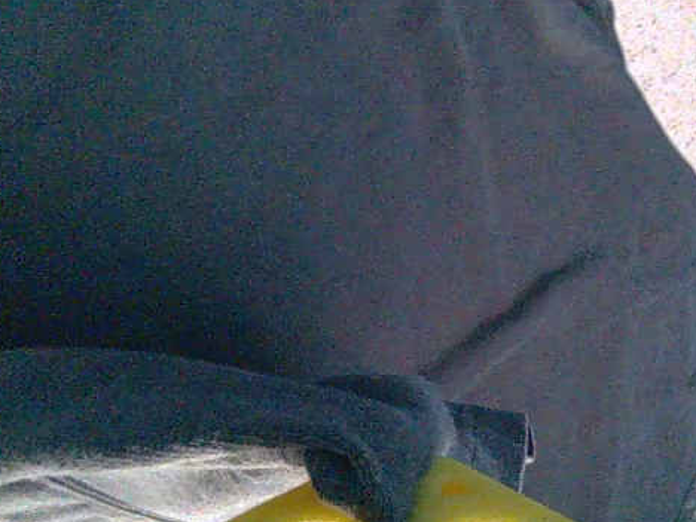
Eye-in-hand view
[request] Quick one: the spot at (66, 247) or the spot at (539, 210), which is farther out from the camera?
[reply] spot at (539, 210)
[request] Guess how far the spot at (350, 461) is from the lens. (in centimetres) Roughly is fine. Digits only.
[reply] 8
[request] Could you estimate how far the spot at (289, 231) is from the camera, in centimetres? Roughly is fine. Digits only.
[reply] 27
